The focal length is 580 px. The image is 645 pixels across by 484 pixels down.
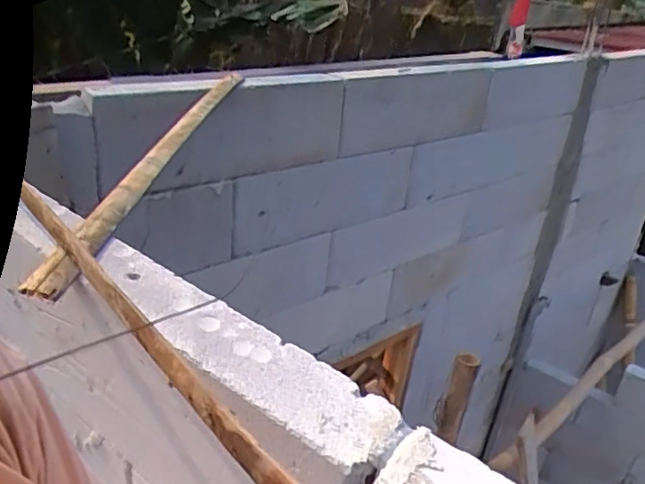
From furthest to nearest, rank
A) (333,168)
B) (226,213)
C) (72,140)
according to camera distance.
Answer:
(333,168) > (226,213) > (72,140)

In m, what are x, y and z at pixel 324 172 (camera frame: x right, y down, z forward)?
(0.006, -0.190, 1.575)

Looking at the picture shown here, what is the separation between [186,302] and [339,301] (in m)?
1.386

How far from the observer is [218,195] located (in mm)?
1362

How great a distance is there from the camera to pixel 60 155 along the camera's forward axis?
1.085 meters

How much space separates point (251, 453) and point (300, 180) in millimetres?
1219

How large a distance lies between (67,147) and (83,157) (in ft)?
0.111

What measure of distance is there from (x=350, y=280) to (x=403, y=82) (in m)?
0.648

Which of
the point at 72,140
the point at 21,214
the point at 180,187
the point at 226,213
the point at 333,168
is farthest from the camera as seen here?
the point at 333,168

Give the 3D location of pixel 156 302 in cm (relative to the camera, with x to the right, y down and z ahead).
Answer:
(-15.7, 5.7, 54.9)

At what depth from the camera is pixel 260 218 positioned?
4.972 ft

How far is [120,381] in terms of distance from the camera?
579 millimetres

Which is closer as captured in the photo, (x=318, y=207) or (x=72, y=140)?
(x=72, y=140)

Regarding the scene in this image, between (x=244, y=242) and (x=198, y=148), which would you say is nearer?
(x=198, y=148)

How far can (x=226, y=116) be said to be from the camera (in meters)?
1.312

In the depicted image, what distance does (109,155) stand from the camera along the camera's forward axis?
1.136 meters

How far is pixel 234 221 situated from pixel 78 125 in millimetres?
458

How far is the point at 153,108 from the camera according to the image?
1.174 m

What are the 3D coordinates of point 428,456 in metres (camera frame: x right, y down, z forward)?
(0.075, 0.151, 0.407)

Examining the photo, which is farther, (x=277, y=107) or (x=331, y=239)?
(x=331, y=239)

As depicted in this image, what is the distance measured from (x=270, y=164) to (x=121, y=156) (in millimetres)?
390

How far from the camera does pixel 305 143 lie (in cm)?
146.8

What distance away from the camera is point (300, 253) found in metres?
1.657
